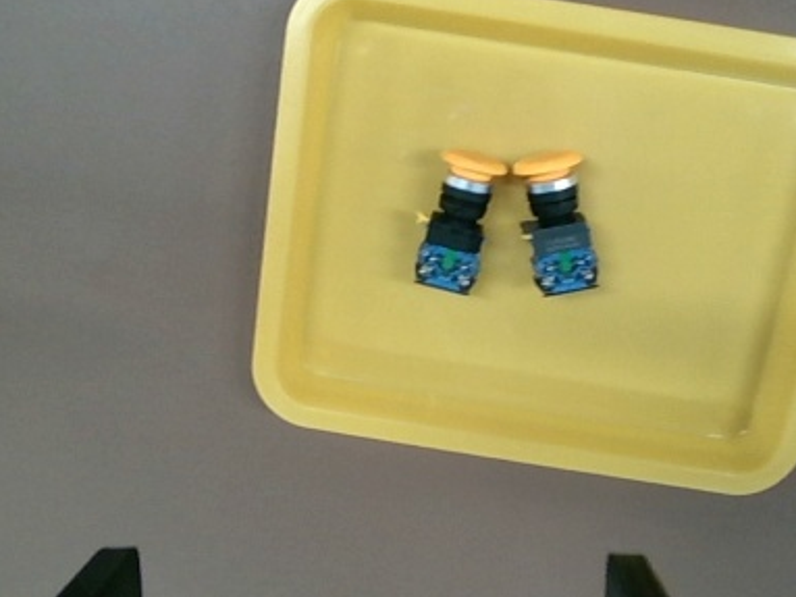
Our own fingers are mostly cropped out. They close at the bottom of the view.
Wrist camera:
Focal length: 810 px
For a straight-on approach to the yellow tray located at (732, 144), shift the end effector 19 cm to the right and 10 cm up.
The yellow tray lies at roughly 47 cm from the camera.
